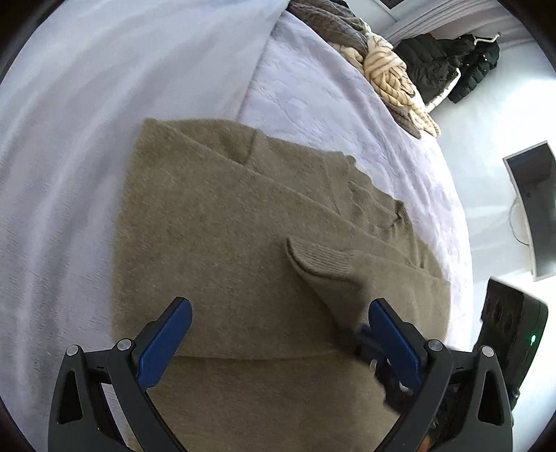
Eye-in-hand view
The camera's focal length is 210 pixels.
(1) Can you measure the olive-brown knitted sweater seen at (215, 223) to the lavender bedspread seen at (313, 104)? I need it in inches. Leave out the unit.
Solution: 8.2
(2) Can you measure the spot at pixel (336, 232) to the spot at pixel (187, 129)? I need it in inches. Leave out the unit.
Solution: 6.3
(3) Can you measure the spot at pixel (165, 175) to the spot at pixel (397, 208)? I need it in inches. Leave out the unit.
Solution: 11.2
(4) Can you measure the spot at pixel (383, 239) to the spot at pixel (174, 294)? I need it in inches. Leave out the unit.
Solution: 8.8
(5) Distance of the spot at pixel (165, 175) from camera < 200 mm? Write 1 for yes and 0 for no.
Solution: 1
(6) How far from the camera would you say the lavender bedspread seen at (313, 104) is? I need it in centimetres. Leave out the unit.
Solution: 23.7
